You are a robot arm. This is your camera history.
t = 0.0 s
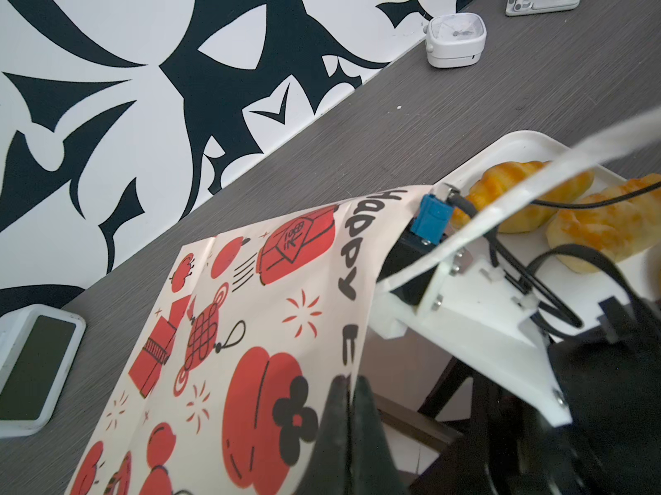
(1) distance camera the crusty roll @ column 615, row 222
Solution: 22.3 centimeters
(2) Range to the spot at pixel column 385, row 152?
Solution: 41.3 centimeters
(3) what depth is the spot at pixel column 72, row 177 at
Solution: 41.0 centimeters
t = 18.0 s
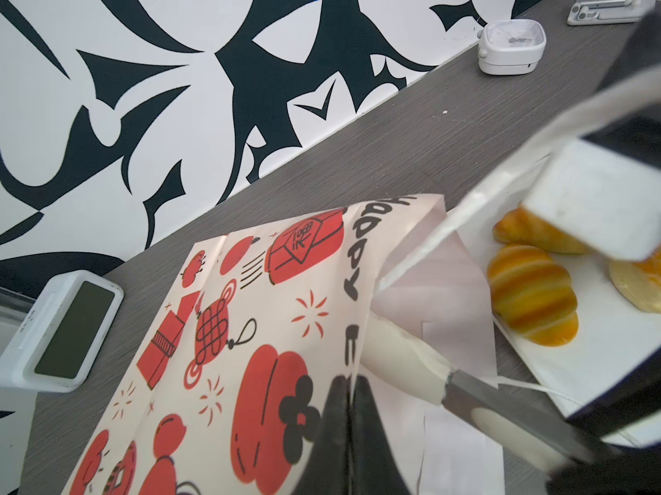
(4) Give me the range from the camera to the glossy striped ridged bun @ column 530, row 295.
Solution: 22.8 centimeters
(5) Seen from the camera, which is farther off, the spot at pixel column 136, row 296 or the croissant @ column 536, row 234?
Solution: the spot at pixel column 136, row 296
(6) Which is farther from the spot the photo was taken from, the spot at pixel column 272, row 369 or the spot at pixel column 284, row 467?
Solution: the spot at pixel column 272, row 369
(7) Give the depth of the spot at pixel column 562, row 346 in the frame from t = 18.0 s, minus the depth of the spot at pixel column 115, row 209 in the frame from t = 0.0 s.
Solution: -22.5 centimeters
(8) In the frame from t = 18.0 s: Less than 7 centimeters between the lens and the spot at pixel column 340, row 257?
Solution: no
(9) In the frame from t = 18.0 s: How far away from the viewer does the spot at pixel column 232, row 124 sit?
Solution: 45.6 centimeters
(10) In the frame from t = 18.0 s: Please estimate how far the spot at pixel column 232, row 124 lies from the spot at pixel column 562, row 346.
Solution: 50.6 centimeters
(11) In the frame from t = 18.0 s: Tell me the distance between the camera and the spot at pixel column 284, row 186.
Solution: 47.1 centimeters
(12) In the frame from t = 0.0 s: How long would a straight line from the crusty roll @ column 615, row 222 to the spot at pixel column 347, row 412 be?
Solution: 29.0 centimeters
